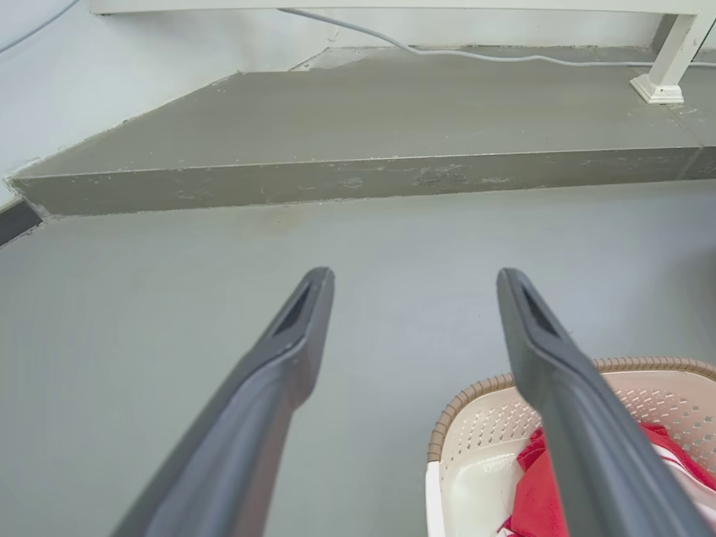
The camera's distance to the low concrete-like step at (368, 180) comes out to 61.4 centimetres.
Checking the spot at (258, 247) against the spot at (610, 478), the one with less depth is the spot at (610, 478).
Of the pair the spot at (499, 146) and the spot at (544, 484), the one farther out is the spot at (499, 146).
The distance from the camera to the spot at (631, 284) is 53.0 centimetres.
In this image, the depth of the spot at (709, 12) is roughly 54.5 centimetres.
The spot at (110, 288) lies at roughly 56.1 centimetres from the camera.
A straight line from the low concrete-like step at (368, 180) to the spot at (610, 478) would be 58.2 centimetres long.
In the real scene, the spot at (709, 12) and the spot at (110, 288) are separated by 94.5 centimetres, point to point.
